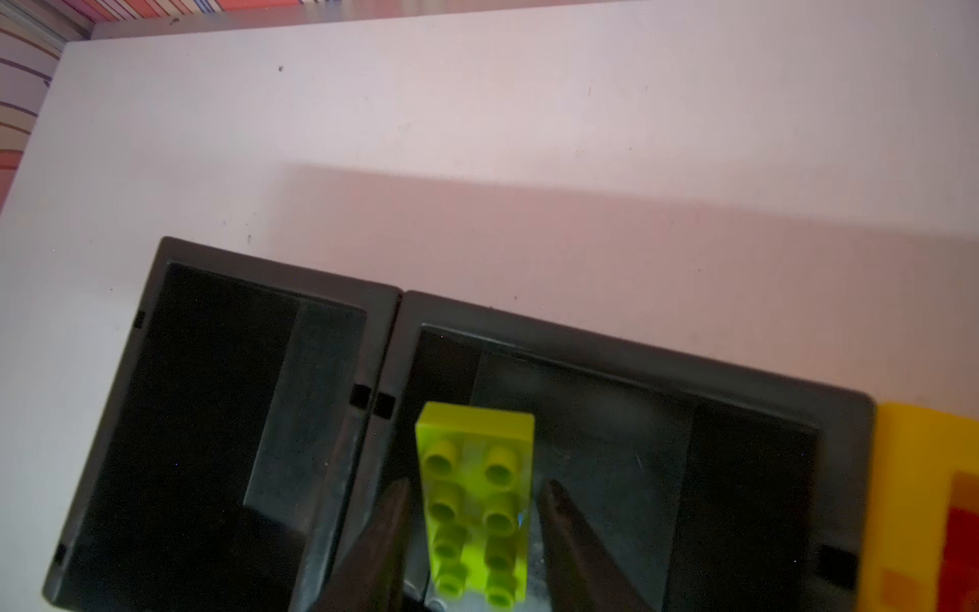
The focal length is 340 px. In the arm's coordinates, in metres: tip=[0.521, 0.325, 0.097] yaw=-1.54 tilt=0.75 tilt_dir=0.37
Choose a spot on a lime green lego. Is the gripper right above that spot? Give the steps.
Lime green lego: at (474, 442)
Spot straight below the gripper: (466, 500)
Error right in the image ≈ 0.003 m
Error up in the image ≈ 0.015 m
Image right, in the arm's axes = (cos(yaw), sin(yaw)) = (cos(-1.54), sin(-1.54)) = (0.031, -1.000)
Image up, in the arm's axes = (-sin(yaw), cos(yaw)) = (1.000, 0.031)
Move = error right * image right + error up * image up = 0.003 * (0.031, -1.000) + 0.015 * (1.000, 0.031) = (0.015, -0.003) m
Goal = tip + move = (0.521, 0.325) + (0.015, -0.003) = (0.536, 0.322) m
Distance to move = sqrt(0.015^2 + (-0.003)^2) = 0.015 m
Lined up (within 0.02 m)? 0.015 < 0.02, so yes
